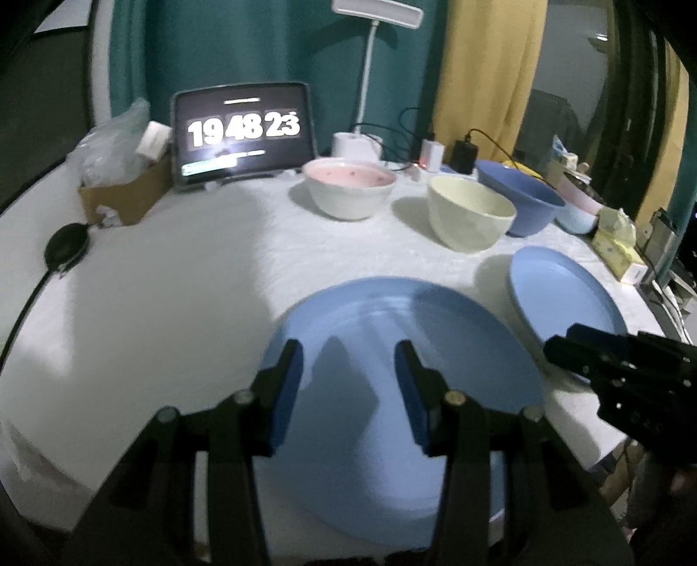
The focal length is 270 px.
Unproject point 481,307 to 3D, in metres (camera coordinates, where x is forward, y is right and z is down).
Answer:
(0.203, 0.113, 0.022)

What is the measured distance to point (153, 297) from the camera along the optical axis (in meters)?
0.203

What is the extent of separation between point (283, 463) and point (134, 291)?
0.700 ft

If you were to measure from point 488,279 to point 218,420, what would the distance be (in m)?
0.293

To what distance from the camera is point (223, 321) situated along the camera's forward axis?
0.651ft

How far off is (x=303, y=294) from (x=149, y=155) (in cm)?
30.3

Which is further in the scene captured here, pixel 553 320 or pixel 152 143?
pixel 152 143

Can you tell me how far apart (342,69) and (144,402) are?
55.0 centimetres

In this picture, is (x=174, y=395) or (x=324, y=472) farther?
(x=174, y=395)

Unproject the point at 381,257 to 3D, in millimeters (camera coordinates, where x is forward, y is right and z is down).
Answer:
(284, 38, -25)

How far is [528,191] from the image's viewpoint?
384mm

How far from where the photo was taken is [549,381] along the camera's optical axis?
17.4cm

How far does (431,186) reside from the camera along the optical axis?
28.6cm

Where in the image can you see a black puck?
(67, 250)

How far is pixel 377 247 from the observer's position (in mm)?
297

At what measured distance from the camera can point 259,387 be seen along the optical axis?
0.081 meters

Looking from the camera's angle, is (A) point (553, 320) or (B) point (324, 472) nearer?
(B) point (324, 472)

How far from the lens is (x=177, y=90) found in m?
0.343

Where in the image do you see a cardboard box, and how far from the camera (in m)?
(126,196), 0.257 m
